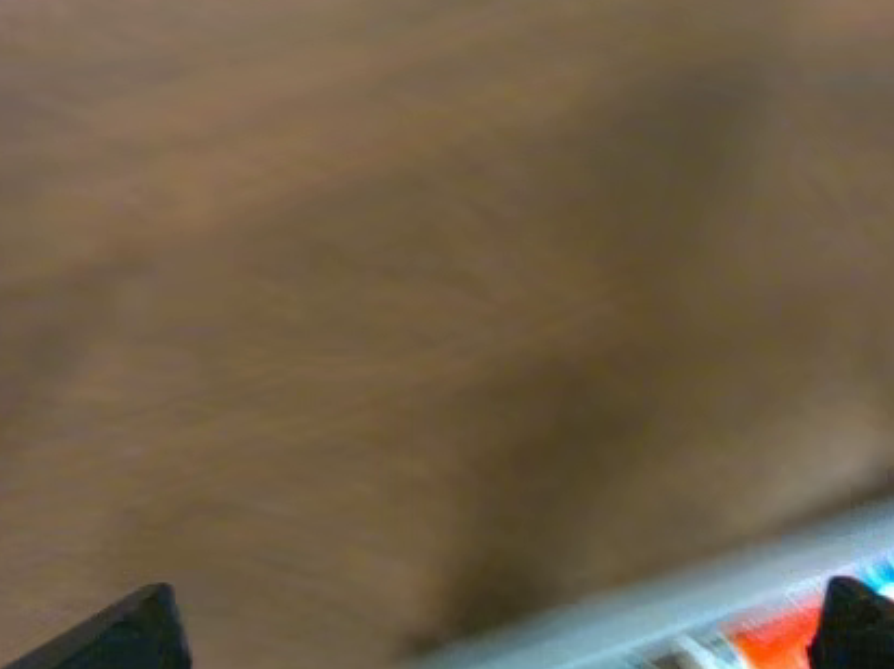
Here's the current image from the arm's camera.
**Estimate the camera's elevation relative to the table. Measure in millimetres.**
around 289 mm

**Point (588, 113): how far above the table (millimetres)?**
around 0 mm

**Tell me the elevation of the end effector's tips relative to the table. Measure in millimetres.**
around 190 mm

